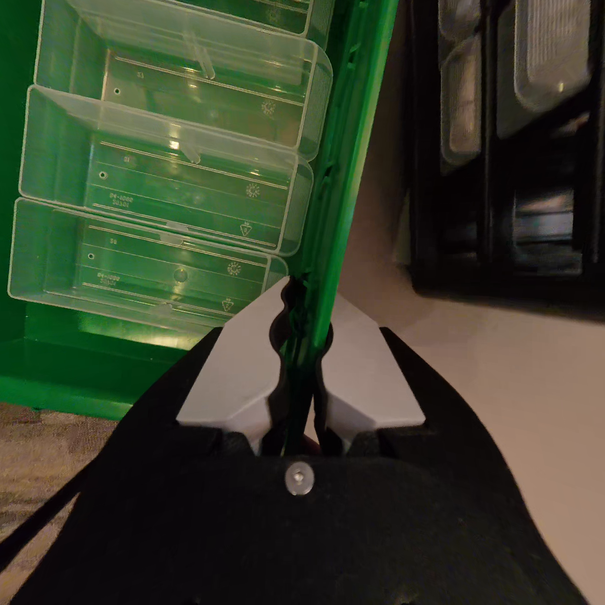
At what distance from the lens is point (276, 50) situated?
0.478 ft

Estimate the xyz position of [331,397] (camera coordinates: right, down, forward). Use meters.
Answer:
(0.008, 0.026, 0.070)

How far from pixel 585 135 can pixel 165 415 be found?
150 millimetres

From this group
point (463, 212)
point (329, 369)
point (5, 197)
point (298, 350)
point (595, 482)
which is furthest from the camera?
point (595, 482)

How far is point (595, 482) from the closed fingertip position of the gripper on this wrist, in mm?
306

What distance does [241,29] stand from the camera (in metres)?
0.138

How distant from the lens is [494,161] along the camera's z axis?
11.5cm

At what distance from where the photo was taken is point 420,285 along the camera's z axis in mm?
174

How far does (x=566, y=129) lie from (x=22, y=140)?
0.906 feet

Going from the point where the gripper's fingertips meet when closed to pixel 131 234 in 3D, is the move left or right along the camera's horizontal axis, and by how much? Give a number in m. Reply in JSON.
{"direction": "left", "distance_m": 0.120}

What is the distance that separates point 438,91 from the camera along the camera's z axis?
151mm

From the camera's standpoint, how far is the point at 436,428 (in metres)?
0.062

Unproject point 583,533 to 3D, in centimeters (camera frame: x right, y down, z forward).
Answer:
(24.4, 20.1, 22.0)

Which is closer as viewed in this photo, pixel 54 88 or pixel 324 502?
pixel 324 502

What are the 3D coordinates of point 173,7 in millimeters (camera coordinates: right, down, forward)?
(-68, -156, 134)

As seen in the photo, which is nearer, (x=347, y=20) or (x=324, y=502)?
(x=324, y=502)

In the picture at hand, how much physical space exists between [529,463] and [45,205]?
40.3 centimetres

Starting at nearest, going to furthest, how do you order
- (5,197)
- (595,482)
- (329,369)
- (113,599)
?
(113,599) < (329,369) < (5,197) < (595,482)

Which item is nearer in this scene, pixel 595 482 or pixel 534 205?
pixel 534 205

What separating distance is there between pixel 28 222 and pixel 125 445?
18.0 cm

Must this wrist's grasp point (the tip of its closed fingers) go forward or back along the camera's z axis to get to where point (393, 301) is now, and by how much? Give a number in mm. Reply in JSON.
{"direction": "forward", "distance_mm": 43}

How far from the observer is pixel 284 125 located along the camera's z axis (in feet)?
0.554

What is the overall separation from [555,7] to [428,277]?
0.373 ft

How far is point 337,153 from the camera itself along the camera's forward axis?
0.360ft

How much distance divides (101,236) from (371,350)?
0.650ft

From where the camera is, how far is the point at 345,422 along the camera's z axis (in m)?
0.069

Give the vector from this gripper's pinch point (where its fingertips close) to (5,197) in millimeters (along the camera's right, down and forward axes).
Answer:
(-182, -50, 3)
